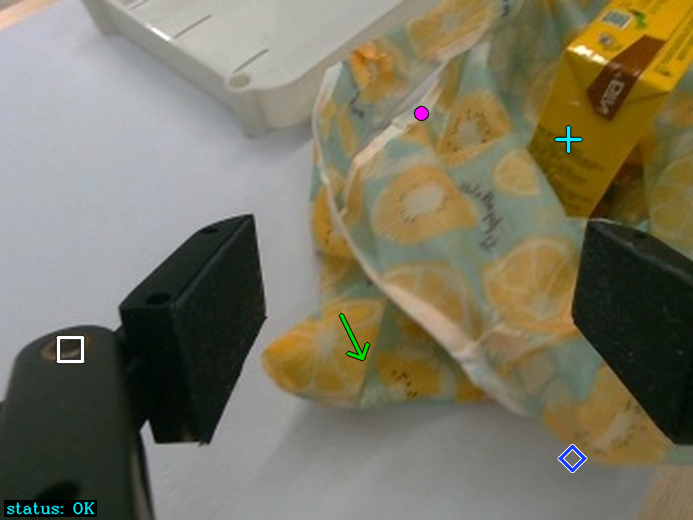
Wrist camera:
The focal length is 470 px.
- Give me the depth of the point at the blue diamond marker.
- ~19.2 centimeters
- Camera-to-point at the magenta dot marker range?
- ~23.7 centimeters
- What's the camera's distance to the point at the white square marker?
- ~7.5 centimeters
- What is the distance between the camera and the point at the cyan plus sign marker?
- ~19.1 centimeters
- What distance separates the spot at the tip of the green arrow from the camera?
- ~17.3 centimeters
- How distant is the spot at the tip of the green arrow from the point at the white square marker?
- ~11.1 centimeters
